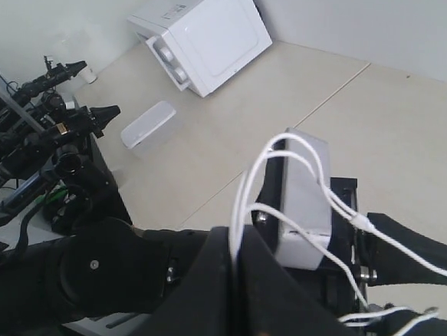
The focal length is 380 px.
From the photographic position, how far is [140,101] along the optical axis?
4.834ft

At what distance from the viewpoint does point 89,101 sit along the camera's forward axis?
1798mm

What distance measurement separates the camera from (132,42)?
6.672 feet

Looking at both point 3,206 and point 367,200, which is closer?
point 367,200

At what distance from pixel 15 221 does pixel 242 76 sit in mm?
862

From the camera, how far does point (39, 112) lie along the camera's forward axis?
1480 millimetres

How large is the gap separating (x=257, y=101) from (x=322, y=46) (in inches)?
9.21

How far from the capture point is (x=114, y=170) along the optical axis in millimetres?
1201

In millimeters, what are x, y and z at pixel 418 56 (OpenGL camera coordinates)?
(401, 228, -771)

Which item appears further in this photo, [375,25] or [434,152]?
[375,25]

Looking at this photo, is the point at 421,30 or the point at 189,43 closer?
the point at 421,30

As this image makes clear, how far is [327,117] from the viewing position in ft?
2.845

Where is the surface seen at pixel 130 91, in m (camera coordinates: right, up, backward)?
(-0.398, 0.328, -1.601)

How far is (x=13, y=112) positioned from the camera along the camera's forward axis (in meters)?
1.445

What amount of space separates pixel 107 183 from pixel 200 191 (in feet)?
1.165

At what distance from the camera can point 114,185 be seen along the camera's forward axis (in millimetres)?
1130

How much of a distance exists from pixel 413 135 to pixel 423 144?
0.031 metres

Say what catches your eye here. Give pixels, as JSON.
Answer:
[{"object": "white block", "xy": [305, 187]}]
